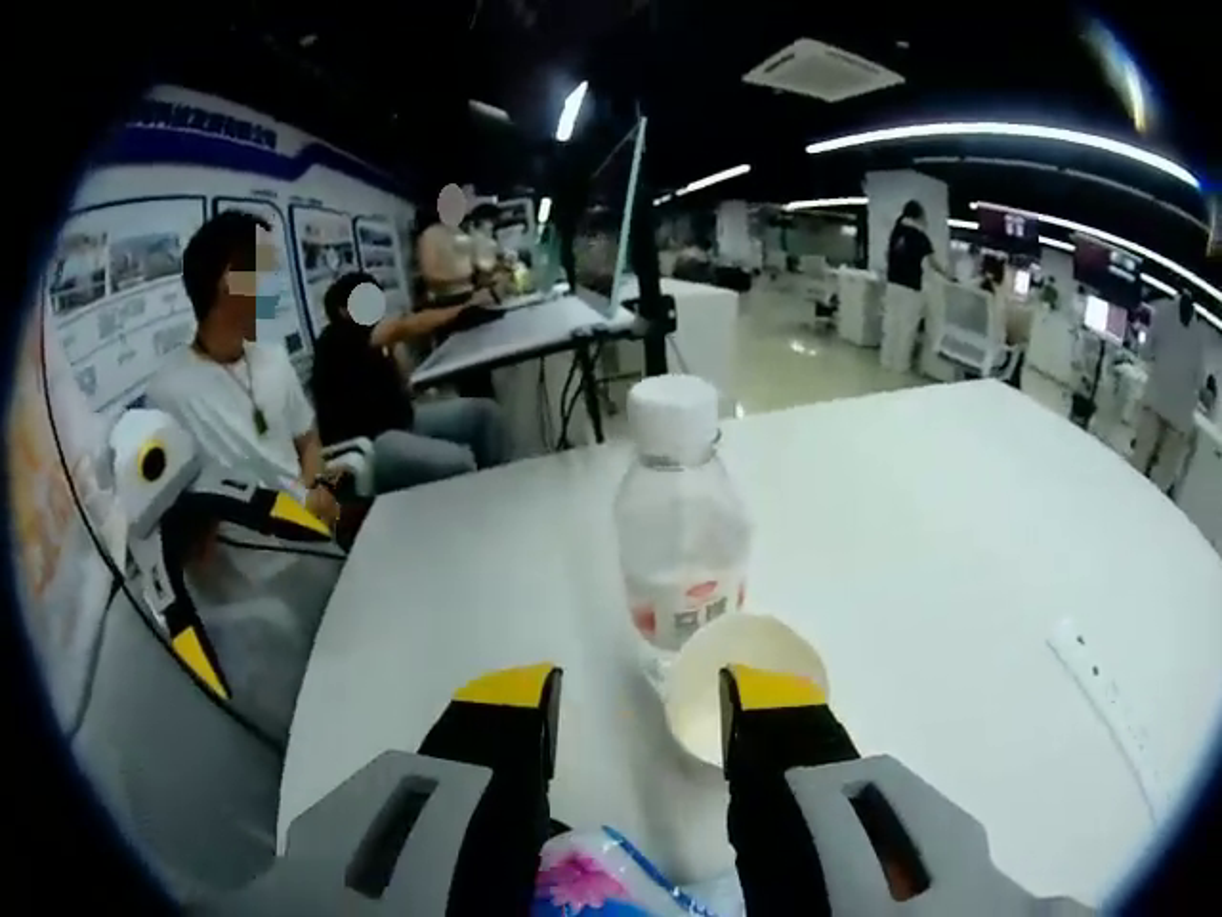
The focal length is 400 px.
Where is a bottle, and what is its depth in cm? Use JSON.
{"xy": [680, 516], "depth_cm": 15.0}
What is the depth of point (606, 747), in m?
0.19
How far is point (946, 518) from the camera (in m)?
0.31
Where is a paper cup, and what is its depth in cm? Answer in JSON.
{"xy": [745, 639], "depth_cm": 16.6}
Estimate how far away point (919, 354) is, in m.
2.65
